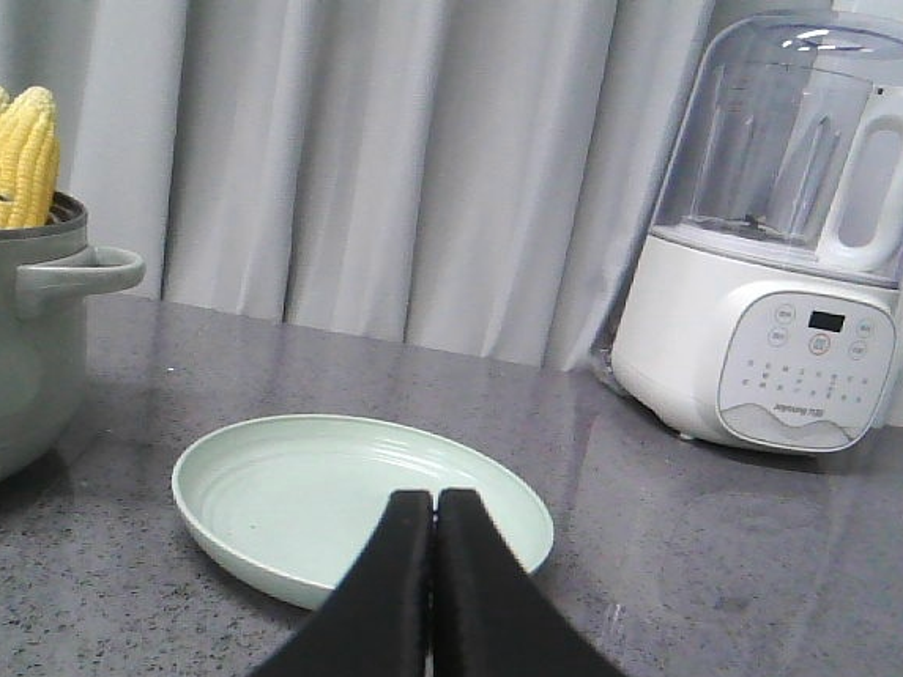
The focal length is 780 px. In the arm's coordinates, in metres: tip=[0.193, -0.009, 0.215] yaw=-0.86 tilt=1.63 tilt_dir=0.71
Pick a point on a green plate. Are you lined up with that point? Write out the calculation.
Green plate: at (297, 488)
Where the gripper would land, going straight down: below the image
Offset right in the image ≈ -0.049 m
Offset up in the image ≈ 0.292 m
Image right, in the arm's axes = (cos(yaw), sin(yaw)) = (cos(-0.86), sin(-0.86)) = (0.652, -0.758)
Image up, in the arm's axes = (-sin(yaw), cos(yaw)) = (0.758, 0.652)
Move = offset right · image right + offset up · image up = -0.049 · (0.652, -0.758) + 0.292 · (0.758, 0.652) = (0.189, 0.228) m
Target = tip + move = (0.193, -0.009) + (0.189, 0.228) = (0.382, 0.219) m
Length of the move = √(0.189² + 0.228²) = 0.296 m
Lined up (within 0.02 m)? 0.296 ≥ 0.02, so no
